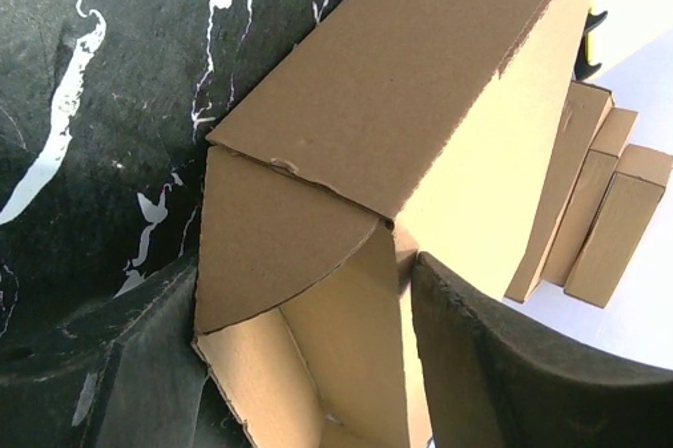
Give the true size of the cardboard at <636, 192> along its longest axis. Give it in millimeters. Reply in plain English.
The estimate for the length of the cardboard at <636, 192> is 199 millimeters.
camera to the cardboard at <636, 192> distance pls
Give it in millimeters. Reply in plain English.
The cardboard at <636, 192> has a depth from the camera of 567 millimeters.
